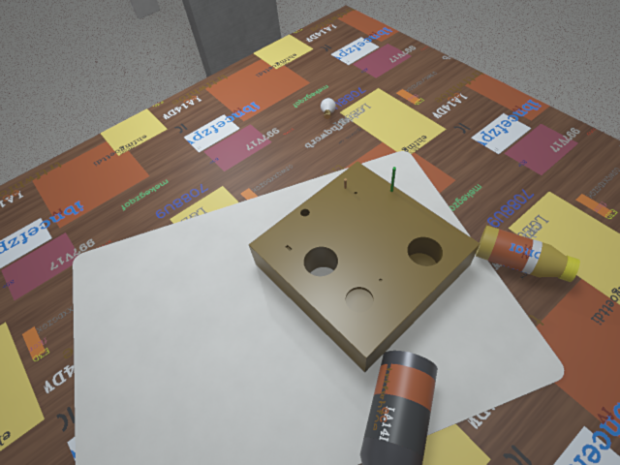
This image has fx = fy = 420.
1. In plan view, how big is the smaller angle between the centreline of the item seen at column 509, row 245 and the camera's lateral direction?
26°
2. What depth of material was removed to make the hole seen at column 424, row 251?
3.8 centimetres
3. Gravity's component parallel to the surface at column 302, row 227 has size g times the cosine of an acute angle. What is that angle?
90°
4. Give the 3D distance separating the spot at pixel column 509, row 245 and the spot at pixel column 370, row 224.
17.1 centimetres
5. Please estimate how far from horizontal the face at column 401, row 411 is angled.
0°
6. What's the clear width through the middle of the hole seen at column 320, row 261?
4.3 centimetres
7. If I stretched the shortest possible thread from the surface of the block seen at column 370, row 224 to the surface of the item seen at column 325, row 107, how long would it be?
15.4 centimetres
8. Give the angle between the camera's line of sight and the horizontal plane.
55°
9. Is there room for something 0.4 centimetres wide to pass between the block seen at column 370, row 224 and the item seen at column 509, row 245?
Yes
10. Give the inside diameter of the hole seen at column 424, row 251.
4.2 centimetres
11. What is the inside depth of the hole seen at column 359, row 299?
0.6 centimetres
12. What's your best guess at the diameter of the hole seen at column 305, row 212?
1.3 centimetres
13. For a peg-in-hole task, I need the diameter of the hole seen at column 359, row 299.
3.2 centimetres
